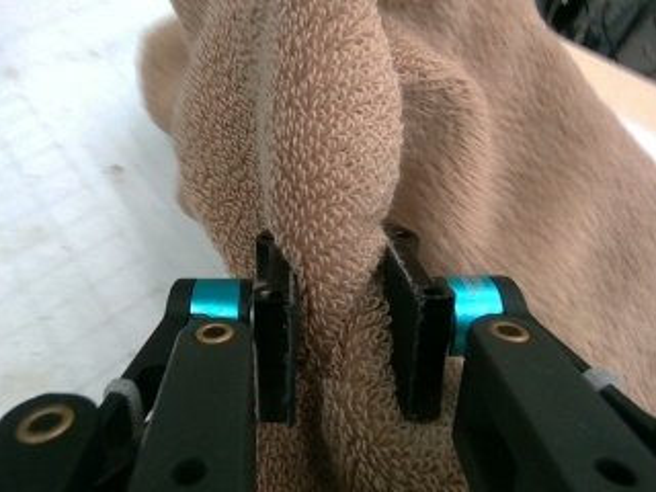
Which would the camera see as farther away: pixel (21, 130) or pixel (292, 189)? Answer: As for pixel (21, 130) and pixel (292, 189), the farther away is pixel (21, 130).
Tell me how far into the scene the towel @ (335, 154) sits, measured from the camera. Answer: The range from the camera to the towel @ (335, 154) is 8.7 cm.
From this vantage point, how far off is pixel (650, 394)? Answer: The depth of pixel (650, 394) is 14.0 cm.
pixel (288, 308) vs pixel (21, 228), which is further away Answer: Of the pair pixel (288, 308) and pixel (21, 228), the one farther out is pixel (21, 228).
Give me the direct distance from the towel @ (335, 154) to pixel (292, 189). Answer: A string stretched from the towel @ (335, 154) to pixel (292, 189) would measure 1.1 cm.
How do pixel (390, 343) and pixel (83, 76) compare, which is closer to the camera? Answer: Between pixel (83, 76) and pixel (390, 343), the nearer to the camera turns out to be pixel (390, 343).
